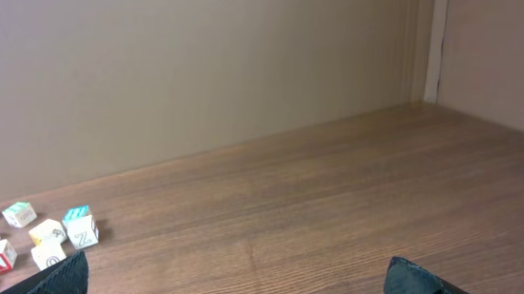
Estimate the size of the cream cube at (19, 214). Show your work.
Physical size ≈ 3.6 cm
Edge pixels: (13, 205), (26, 224)
Size in the image = √((26 - 13)² + (224 - 205)²) = 23 px
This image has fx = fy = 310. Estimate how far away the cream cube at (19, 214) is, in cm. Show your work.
Distance from the camera = focal length × physical size / size in the image = 310 × 3.6 / 23 = 48.5 cm
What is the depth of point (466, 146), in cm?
48.9
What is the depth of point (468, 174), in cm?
42.2
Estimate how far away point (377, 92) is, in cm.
68.2
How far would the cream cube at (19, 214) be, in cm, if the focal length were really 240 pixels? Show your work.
Distance from the camera = focal length × physical size / size in the image = 240 × 3.6 / 23 = 37.6 cm
